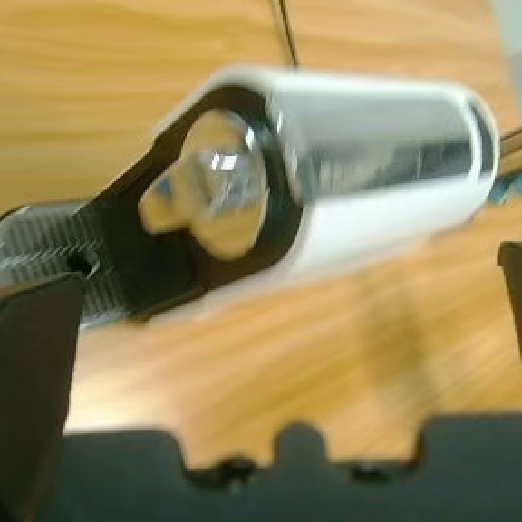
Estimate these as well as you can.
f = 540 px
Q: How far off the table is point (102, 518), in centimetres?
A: 31.5
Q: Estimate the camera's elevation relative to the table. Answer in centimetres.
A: 36.7
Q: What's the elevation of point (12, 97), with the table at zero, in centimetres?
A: 0.0
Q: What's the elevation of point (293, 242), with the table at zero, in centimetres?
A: 19.6
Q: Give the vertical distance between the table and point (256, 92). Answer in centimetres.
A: 20.1
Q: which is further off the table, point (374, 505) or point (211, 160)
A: point (374, 505)
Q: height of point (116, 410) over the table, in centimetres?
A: 0.0
